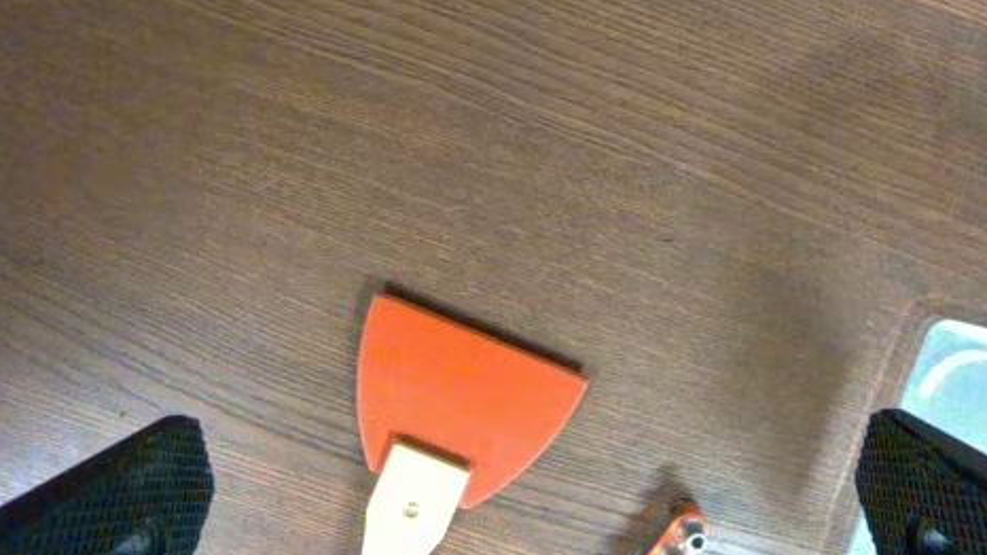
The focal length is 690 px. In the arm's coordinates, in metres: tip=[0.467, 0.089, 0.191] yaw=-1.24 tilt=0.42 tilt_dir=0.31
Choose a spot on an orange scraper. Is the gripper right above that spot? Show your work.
Orange scraper: at (469, 403)
Spot straight below the gripper: (534, 269)
Gap right in the picture ≈ -0.027 m
Gap up in the picture ≈ -0.057 m
Picture right, in the arm's axes = (cos(yaw), sin(yaw)) = (cos(-1.24), sin(-1.24)) = (0.325, -0.946)
Picture up, in the arm's axes = (-sin(yaw), cos(yaw)) = (0.946, 0.325)
Move = gap right · picture right + gap up · picture up = -0.027 · (0.325, -0.946) + (-0.057) · (0.946, 0.325) = (-0.063, 0.007) m
Goal = tip + move = (0.467, 0.089) + (-0.063, 0.007) = (0.404, 0.096) m
Length of the move = √((-0.063)² + 0.007²) = 0.063 m
Lined up (within 0.02 m)? 0.063 ≥ 0.02, so no
